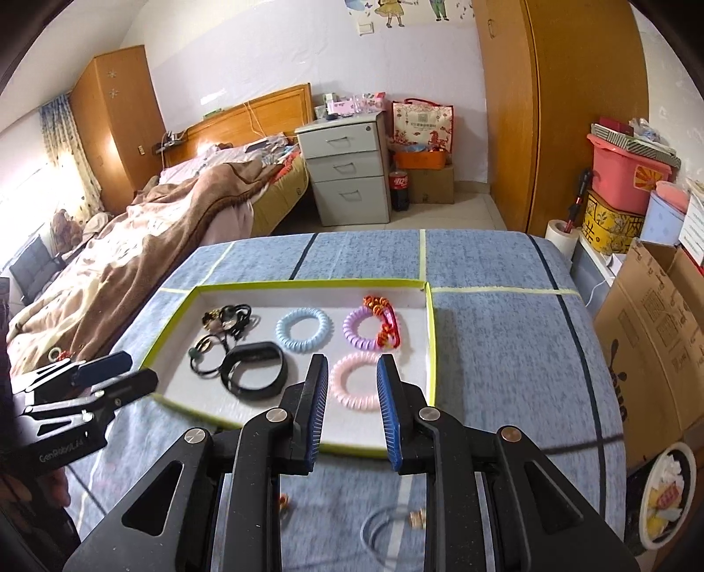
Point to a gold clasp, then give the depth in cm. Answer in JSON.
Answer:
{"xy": [418, 520], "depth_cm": 11.4}

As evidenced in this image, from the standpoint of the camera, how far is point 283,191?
3.708 feet

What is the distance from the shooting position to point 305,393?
3.56 inches

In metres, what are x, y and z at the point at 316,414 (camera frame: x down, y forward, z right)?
(0.039, 0.083, -0.011)

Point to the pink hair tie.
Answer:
[357, 381]

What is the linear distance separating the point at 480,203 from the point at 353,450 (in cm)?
164.7

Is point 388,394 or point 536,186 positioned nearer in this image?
point 388,394

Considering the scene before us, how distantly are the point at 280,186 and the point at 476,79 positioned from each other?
1.286 metres

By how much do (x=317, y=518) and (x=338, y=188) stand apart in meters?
1.363

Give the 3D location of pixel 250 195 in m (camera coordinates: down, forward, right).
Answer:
(-0.398, 0.976, -0.396)

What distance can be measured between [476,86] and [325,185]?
3.599 feet

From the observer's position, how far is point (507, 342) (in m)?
0.206

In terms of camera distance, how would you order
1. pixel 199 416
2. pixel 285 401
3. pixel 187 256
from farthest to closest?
pixel 187 256 > pixel 199 416 > pixel 285 401

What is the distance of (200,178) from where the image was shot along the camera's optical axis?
3.033 feet

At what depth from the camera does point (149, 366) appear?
0.224 metres

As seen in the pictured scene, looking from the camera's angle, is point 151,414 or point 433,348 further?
point 151,414

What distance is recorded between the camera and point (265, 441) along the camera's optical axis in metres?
0.066

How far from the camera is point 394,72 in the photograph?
3.818ft

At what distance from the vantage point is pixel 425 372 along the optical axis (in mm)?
202
